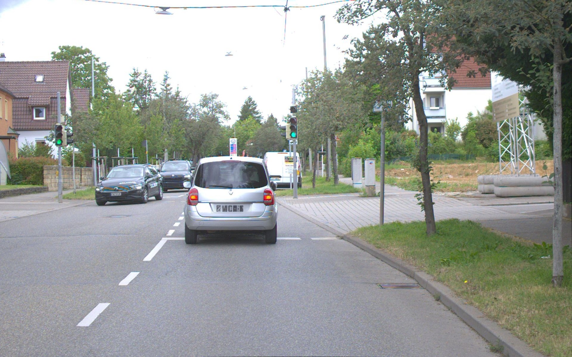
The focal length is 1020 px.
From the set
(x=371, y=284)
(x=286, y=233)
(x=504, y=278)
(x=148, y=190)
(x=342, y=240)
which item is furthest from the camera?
(x=148, y=190)

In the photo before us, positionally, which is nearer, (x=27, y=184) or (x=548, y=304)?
(x=548, y=304)

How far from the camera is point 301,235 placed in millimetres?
20482

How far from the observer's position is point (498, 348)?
8277 millimetres

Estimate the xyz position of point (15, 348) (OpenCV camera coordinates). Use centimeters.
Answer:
(-217, 140, 825)

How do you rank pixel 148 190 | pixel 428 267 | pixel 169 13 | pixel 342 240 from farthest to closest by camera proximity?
pixel 148 190 > pixel 169 13 > pixel 342 240 > pixel 428 267

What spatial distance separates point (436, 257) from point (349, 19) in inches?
169

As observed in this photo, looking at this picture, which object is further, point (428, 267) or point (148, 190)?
point (148, 190)

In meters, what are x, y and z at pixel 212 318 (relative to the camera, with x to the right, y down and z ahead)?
(-0.68, 1.35, 9.69)

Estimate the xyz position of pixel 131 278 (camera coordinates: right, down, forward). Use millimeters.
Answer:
(-1940, 1316, 12966)

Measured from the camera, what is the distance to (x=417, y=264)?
1394 centimetres

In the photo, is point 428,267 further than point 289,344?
Yes

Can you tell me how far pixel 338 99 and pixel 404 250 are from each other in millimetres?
29824

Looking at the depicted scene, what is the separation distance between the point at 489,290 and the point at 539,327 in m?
2.14

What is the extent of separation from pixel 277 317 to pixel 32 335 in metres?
2.32

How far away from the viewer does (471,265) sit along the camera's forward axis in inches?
484

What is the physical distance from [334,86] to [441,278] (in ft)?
124

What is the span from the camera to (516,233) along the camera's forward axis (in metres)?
17.0

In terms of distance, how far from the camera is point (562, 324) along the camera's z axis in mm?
8431

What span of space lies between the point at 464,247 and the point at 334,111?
34273mm

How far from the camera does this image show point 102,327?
30.6 ft

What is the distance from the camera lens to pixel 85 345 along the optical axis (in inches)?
329

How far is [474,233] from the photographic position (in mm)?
16951
